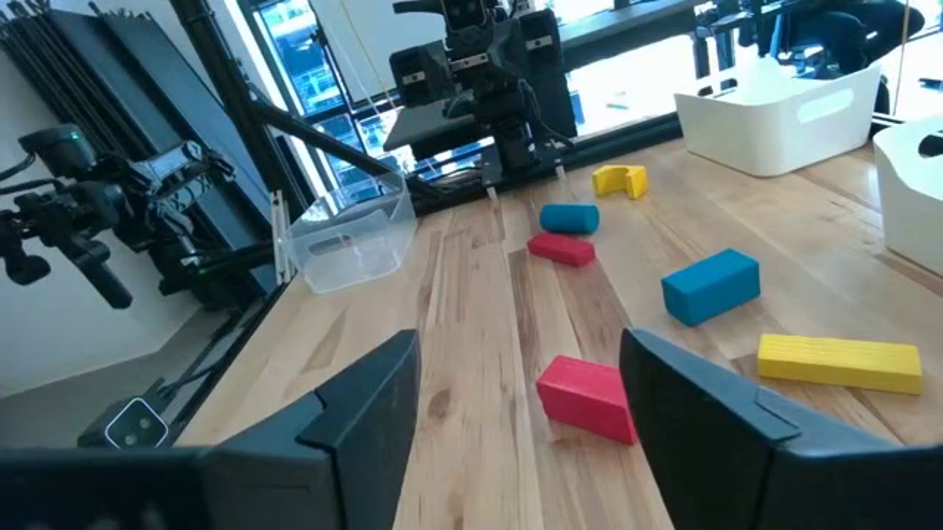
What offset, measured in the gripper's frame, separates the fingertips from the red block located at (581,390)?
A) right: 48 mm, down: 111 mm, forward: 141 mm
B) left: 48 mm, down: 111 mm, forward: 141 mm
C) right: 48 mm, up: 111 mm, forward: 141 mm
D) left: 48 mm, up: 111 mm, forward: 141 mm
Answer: A) right: 48 mm, down: 111 mm, forward: 141 mm
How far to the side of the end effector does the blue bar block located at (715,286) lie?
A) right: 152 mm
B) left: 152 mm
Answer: A) right: 152 mm
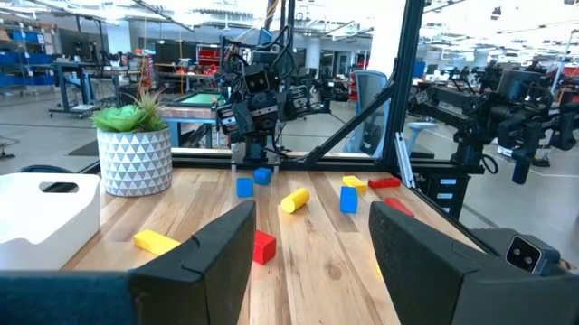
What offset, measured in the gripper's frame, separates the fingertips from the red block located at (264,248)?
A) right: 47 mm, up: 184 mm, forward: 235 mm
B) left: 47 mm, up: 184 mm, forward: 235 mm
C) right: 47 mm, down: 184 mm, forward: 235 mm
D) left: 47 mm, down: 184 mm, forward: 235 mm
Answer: D) left: 47 mm, down: 184 mm, forward: 235 mm
